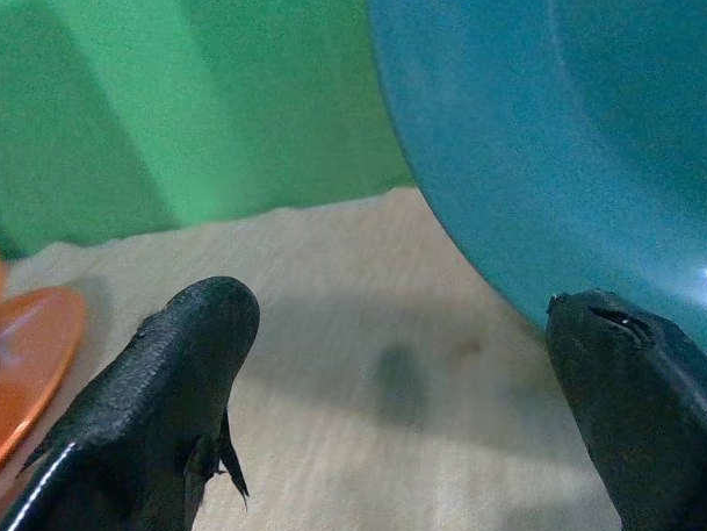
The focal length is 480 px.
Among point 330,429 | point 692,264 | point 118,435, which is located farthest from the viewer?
point 330,429

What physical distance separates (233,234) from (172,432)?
28.5 cm

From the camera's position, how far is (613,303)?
0.276 feet

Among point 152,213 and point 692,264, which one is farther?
point 152,213

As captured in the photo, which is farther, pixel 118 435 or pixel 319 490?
pixel 319 490

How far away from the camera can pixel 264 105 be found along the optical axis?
0.305 m

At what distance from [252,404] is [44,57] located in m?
0.272

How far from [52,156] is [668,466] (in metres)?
0.408

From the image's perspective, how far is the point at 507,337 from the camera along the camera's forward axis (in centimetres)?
19.5

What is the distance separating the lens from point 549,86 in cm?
15.2

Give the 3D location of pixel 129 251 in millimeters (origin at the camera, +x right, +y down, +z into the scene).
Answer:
(-172, -11, 364)

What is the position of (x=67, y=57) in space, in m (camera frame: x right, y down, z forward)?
(-0.185, -0.134, 0.308)

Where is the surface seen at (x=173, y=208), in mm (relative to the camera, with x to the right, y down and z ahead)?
(-137, -43, 364)

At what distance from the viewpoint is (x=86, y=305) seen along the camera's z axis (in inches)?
12.45

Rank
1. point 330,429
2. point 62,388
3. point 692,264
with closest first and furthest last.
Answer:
point 692,264
point 330,429
point 62,388

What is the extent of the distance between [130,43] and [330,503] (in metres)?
0.289

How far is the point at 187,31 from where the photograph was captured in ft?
0.939

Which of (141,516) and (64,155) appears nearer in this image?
(141,516)

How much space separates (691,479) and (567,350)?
0.031 metres

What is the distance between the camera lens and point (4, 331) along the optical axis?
0.289m

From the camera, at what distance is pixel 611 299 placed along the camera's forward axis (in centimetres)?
8.6

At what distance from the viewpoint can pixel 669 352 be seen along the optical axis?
67mm

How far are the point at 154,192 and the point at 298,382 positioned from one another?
0.729 feet
